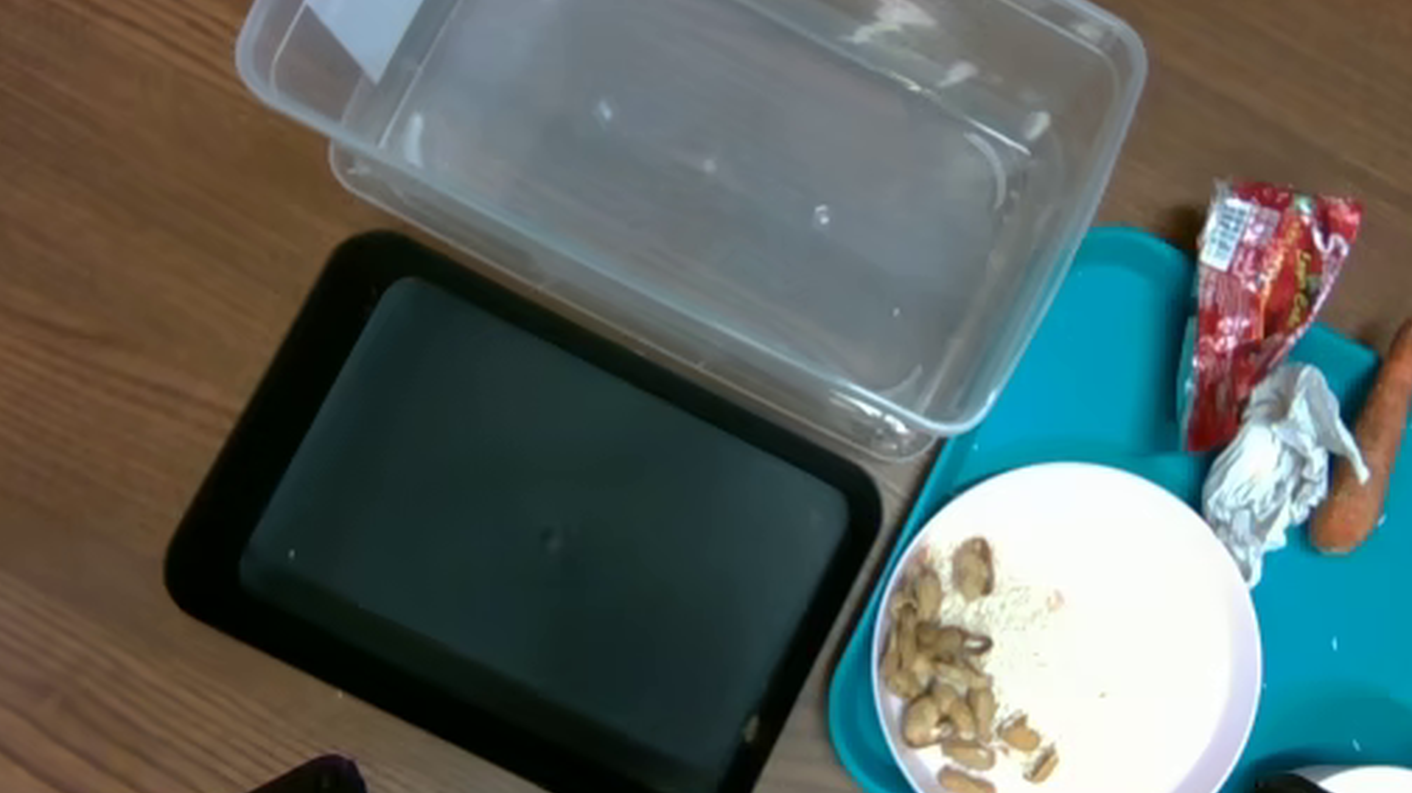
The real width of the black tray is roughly 0.199m.
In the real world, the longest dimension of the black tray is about 0.284m.
